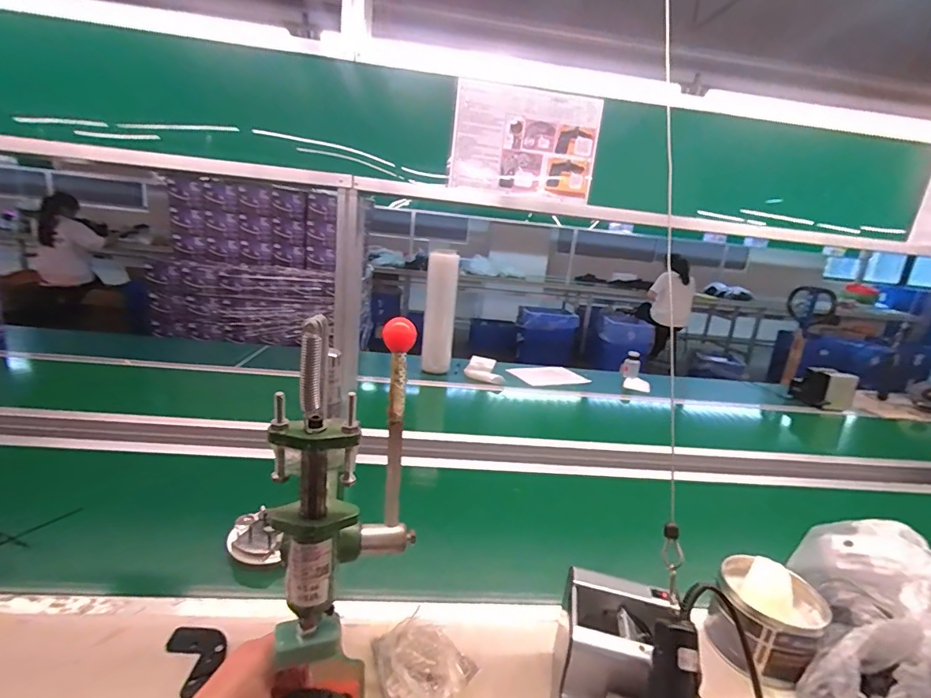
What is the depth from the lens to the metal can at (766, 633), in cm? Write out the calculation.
Edges: (710, 600), (818, 646)
Actual size parallel to the image plane ~ 16.5 cm
Size in the image = sqrt((818 - 710)**2 + (646 - 600)**2) = 117 px
Focal length ~ 450 px
Depth = focal length * actual size / size in the image = 450 * 16.5 / 117 = 63.5 cm
